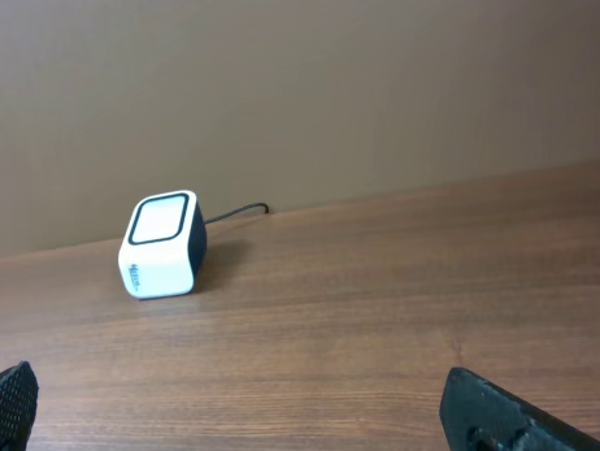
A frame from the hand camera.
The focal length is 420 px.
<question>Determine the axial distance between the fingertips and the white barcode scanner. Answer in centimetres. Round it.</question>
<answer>37 cm</answer>
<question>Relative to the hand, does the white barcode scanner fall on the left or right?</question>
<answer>Left</answer>
